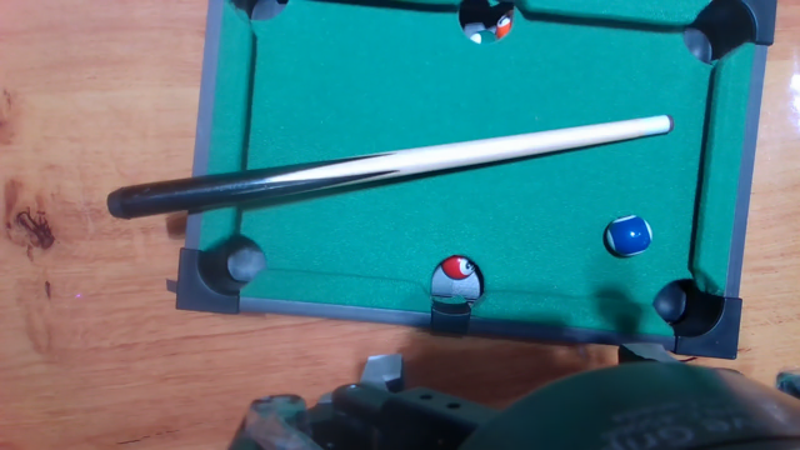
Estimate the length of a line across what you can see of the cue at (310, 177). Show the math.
Real size ~ 34.5 cm
Edge pixels: (107, 206), (672, 127)
Apparent size = sqrt((672 - 107)**2 + (206 - 127)**2) = 570 px
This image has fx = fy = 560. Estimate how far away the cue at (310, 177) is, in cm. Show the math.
Depth = focal length * real size / apparent size = 560 * 34.5 / 570 = 33.9 cm
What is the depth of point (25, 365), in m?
0.43
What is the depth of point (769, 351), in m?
0.42
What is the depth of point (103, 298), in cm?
42.7
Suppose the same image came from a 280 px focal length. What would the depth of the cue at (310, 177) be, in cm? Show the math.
Depth = focal length * real size / apparent size = 280 * 34.5 / 570 = 16.9 cm
